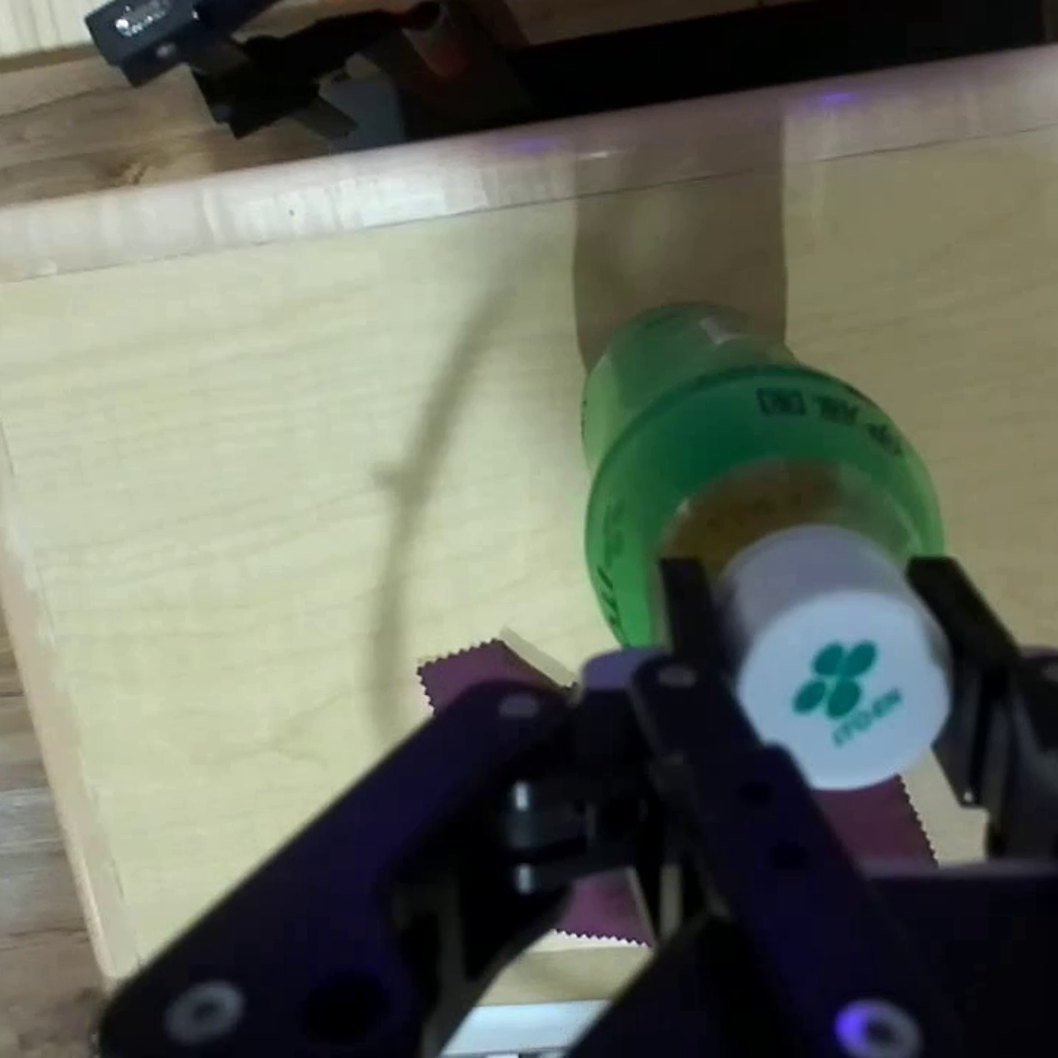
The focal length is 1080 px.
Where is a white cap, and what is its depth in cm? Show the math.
Pixel: (830, 629)
Endpoints: (757, 541), (905, 767)
Size in the image = sqrt((905 - 757)^2 + (767 - 541)^2) = 270 px
Physical size ≈ 3.7 cm
Depth = focal length * physical size / size in the image = 1080 * 3.7 / 270 = 14.8 cm
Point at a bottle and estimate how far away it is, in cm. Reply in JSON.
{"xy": [760, 475], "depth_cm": 17.7}
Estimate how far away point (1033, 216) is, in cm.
33.9
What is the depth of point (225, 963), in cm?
8.3
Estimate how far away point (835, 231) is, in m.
0.343
